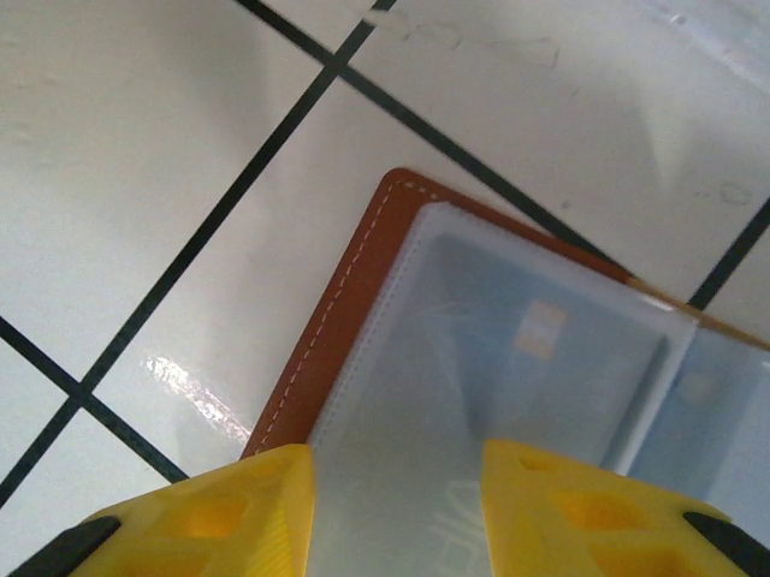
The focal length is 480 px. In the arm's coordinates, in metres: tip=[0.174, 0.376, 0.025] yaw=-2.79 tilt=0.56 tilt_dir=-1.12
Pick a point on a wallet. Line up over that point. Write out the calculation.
Wallet: at (343, 313)
Where the gripper would land: (396, 461)
Gap right in the image ≈ -0.011 m
Gap up in the image ≈ 0.032 m
Image right, in the arm's axes = (cos(yaw), sin(yaw)) = (cos(-2.79), sin(-2.79)) = (-0.939, -0.344)
Image up, in the arm's axes = (-sin(yaw), cos(yaw)) = (0.344, -0.939)
Move = gap right × image right + gap up × image up = -0.011 × (-0.939, -0.344) + 0.032 × (0.344, -0.939) = (0.021, -0.026) m
New position = tip + move = (0.174, 0.376) + (0.021, -0.026) = (0.195, 0.350) m
Length of the move = √(0.021² + (-0.026)²) = 0.033 m
Lined up before moving (within 0.02 m)? 0.033 ≥ 0.02, so no
